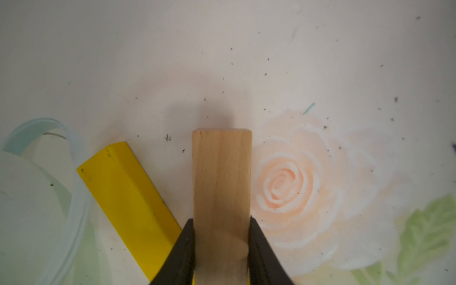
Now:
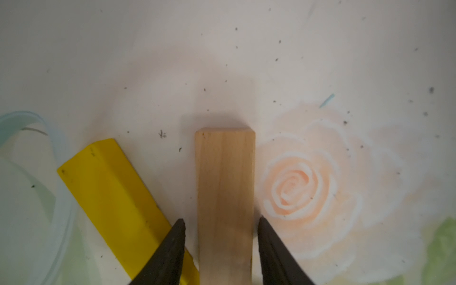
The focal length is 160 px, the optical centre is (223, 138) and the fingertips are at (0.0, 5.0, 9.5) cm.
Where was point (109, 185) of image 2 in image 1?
[122, 182]
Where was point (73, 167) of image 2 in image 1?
[91, 166]
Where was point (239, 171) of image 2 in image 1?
[236, 170]
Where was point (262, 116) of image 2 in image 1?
[254, 122]
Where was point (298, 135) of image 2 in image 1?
[285, 137]
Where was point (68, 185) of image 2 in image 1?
[86, 182]
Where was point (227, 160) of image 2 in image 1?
[224, 159]
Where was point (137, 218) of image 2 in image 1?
[146, 211]
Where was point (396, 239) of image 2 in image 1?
[373, 229]
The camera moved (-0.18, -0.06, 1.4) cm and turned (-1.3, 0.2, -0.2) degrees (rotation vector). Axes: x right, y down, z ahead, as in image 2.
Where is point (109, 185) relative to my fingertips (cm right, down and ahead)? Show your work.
Match in image 1: (122, 182)
Lens distortion: small
With the camera's turn undone = (122, 182) rotated by (1.3, -0.2, 0.2) degrees = (122, 178)
Parallax in x = 122 - 109 = 13 px
Pixels from centre = 122 - 223 = -101 px
Depth = (focal length * move right - pixels from centre * move ahead) / parallax = (160 * (-0.18) - (-101) * 1.4) / 13 = (-28.8 - (-141.4)) / 13 = 112.6 / 13 = 8.7 cm
Right of the camera = (x - centre x) * depth / focal length = (109 - 223) * 8.7 / 160 = -6.2 cm
Down from the camera = (y - centre y) * depth / focal length = (185 - 138) * 8.7 / 160 = 2.6 cm
From the fingertips = (right, down, depth) - fingertips = (-6.2, 2.6, 8.7) - (0.0, 5.0, 9.5) = (-6.2, -2.4, -0.8) cm
Is that point where the fingertips would close? no
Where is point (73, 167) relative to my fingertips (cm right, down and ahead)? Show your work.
Match in image 1: (91, 166)
Lens distortion: small
With the camera's turn undone = (91, 166) rotated by (1.3, -0.2, 0.2) degrees = (90, 162)
Parallax in x = 90 - 73 = 17 px
Pixels from centre = 90 - 223 = -133 px
Depth = (focal length * move right - pixels from centre * move ahead) / parallax = (160 * (-0.18) - (-133) * 1.4) / 17 = (-28.8 - (-186.2)) / 17 = 157.4 / 17 = 9.3 cm
Right of the camera = (x - centre x) * depth / focal length = (73 - 223) * 9.3 / 160 = -8.7 cm
Down from the camera = (y - centre y) * depth / focal length = (167 - 138) * 9.3 / 160 = 1.7 cm
From the fingertips = (right, down, depth) - fingertips = (-8.7, 1.7, 9.3) - (0.0, 5.0, 9.5) = (-8.7, -3.3, -0.2) cm
Is that point where the fingertips would close? no
